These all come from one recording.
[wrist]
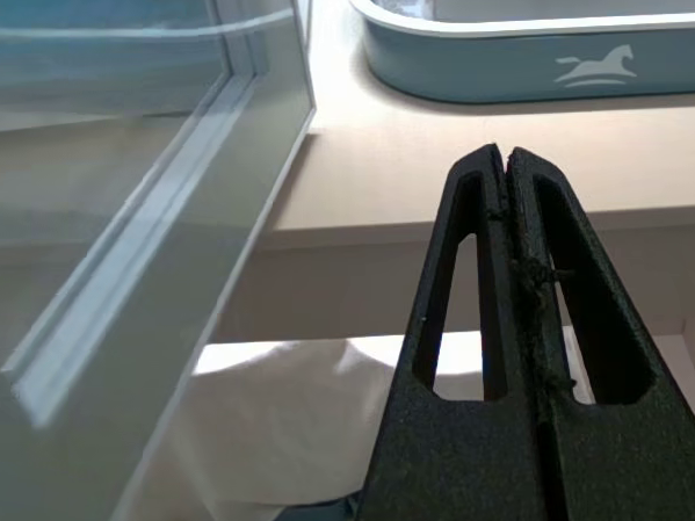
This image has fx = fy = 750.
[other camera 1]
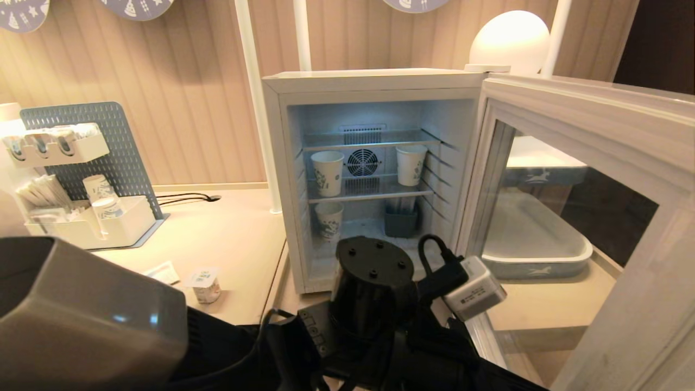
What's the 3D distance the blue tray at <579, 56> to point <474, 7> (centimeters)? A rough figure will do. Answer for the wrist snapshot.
Roughly 20 cm.
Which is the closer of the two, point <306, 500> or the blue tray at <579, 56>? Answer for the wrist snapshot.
It's the blue tray at <579, 56>.
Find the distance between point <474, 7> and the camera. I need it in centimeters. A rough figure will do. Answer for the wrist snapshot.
Roughly 66 cm.
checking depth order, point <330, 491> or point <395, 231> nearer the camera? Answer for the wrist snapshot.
Looks like point <395, 231>.
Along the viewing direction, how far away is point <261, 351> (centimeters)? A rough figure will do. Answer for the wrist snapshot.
Maybe 72 cm.
